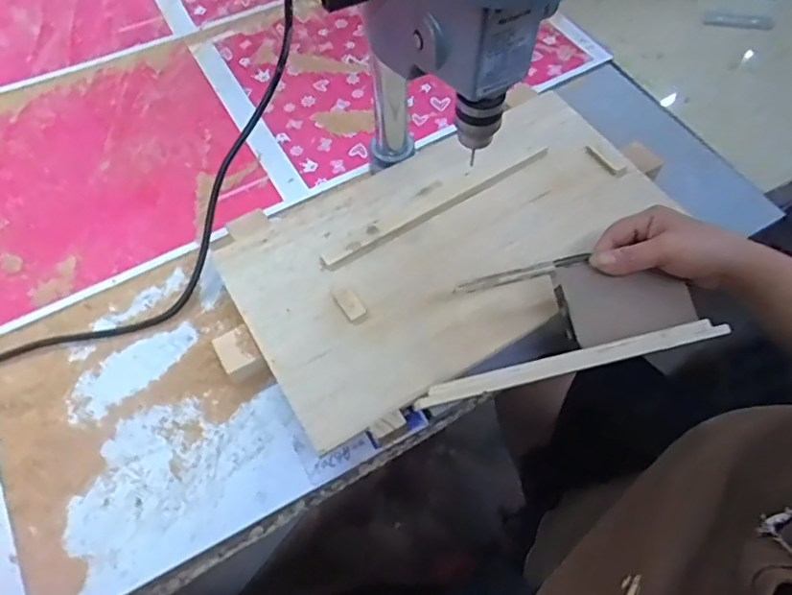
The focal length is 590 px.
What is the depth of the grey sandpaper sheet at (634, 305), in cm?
47.1
